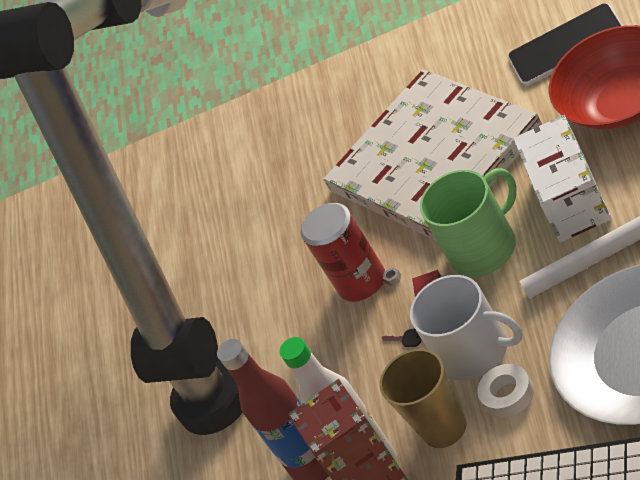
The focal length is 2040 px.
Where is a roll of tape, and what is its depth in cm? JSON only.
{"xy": [509, 401], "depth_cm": 231.4}
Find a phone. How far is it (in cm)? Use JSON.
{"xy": [558, 42], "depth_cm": 267.4}
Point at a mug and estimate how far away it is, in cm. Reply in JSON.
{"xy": [470, 220], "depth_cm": 241.1}
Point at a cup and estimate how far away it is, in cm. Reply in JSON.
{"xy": [424, 397], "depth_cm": 225.5}
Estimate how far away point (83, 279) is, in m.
2.773
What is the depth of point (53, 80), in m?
2.228
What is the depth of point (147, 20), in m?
4.705
